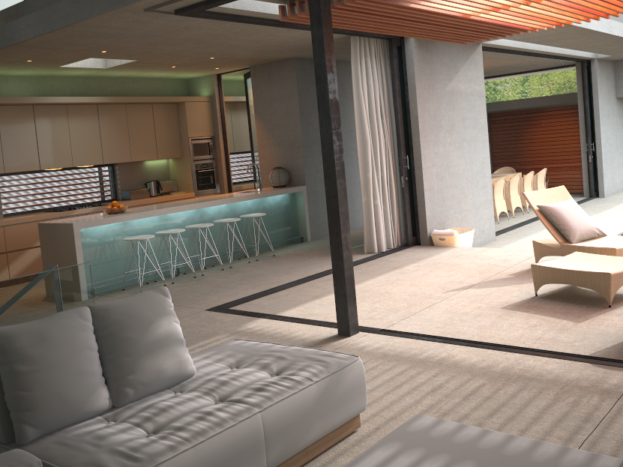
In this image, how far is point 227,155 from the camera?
1188cm

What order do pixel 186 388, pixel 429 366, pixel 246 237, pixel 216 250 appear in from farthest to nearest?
pixel 246 237 > pixel 216 250 > pixel 429 366 > pixel 186 388

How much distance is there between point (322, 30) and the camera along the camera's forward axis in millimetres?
4999

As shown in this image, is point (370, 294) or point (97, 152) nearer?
point (370, 294)

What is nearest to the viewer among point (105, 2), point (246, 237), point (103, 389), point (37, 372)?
point (37, 372)

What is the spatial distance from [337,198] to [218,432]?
2.68m

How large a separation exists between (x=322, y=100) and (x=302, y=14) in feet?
4.83

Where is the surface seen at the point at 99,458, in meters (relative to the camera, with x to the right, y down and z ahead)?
(-0.82, 0.86, 2.61)

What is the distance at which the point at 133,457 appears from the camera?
2.60 m

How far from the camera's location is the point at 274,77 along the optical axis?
10692 mm

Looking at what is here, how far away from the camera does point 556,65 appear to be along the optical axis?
53.1 ft

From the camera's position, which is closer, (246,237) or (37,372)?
(37,372)

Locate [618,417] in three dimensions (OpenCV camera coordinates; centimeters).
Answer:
(158, 94, 349)

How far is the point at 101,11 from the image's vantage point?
6.10 metres

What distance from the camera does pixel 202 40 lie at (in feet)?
26.4

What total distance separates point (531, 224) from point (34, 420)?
11.1m

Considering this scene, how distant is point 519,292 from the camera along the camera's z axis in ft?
20.6

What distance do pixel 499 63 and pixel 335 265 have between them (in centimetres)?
1061

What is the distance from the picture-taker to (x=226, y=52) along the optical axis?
9.25 meters

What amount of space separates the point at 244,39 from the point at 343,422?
5992 millimetres

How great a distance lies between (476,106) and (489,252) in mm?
3067

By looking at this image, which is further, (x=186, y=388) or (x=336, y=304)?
(x=336, y=304)

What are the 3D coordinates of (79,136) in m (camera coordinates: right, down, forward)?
(-3.55, -1.49, 10.02)
